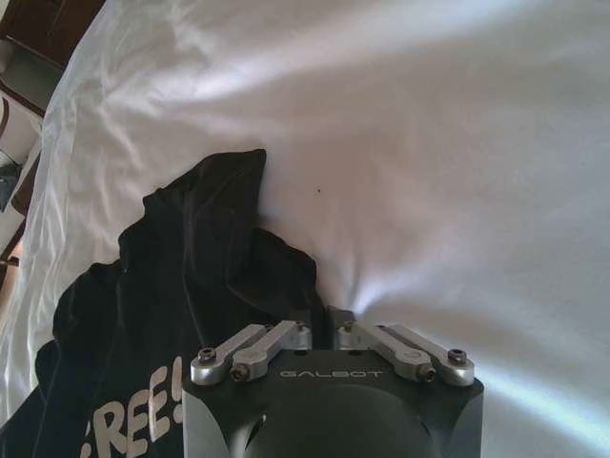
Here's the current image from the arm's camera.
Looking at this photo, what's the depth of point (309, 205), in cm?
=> About 26.6 cm.
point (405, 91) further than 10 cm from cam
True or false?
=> True.
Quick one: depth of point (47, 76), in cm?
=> About 263.2 cm.
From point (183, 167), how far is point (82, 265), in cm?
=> About 25.9 cm.
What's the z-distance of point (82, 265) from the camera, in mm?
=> About 549 mm.
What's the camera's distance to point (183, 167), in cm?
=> About 42.4 cm.
